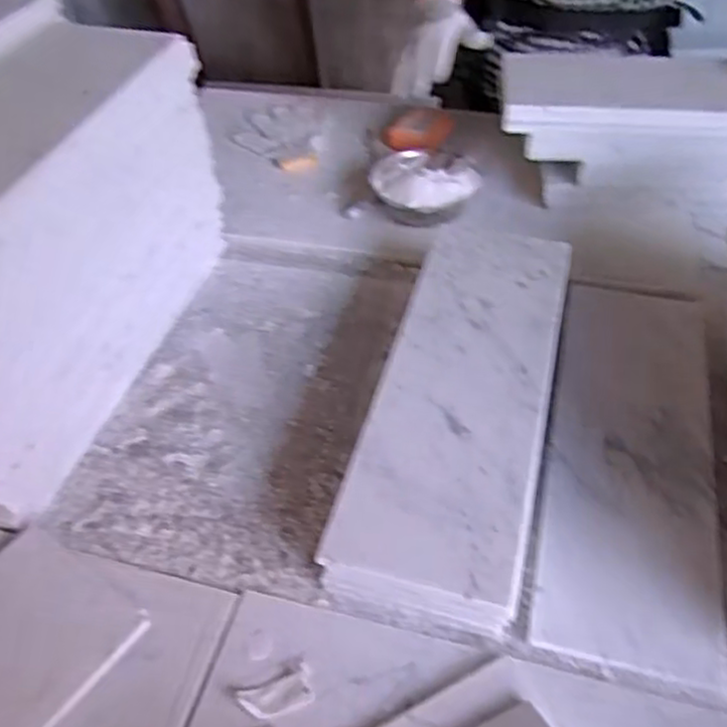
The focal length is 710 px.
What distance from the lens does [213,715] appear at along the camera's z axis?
0.542m

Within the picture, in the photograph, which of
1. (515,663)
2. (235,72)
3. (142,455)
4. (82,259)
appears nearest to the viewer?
(515,663)

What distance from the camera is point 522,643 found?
22.81 inches

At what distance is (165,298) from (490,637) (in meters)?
0.513

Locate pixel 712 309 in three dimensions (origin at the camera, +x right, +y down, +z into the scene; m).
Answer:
(0.419, -0.065, 0.856)

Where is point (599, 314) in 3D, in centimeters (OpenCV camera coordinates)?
(28.7, -6.0, 86.7)

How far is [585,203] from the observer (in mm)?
979

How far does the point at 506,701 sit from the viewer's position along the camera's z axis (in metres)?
0.538

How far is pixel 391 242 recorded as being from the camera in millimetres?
946

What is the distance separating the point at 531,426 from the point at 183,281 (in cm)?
45.6

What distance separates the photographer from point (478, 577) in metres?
0.546

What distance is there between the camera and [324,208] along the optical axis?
1012mm

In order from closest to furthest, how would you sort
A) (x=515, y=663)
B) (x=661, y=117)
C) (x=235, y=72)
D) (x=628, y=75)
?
(x=515, y=663) < (x=661, y=117) < (x=628, y=75) < (x=235, y=72)

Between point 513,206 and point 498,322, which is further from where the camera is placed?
point 513,206

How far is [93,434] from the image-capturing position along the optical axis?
749mm

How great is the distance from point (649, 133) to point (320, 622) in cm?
72.2

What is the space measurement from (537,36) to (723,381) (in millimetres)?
632

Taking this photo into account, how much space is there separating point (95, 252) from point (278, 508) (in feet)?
0.985

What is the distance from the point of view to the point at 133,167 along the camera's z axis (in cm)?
70.9

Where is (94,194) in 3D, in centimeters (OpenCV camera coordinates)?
(-24.7, -15.5, 65.5)

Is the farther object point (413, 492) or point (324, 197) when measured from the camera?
point (324, 197)

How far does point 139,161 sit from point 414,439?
0.391 metres

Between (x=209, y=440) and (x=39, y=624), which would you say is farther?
(x=209, y=440)
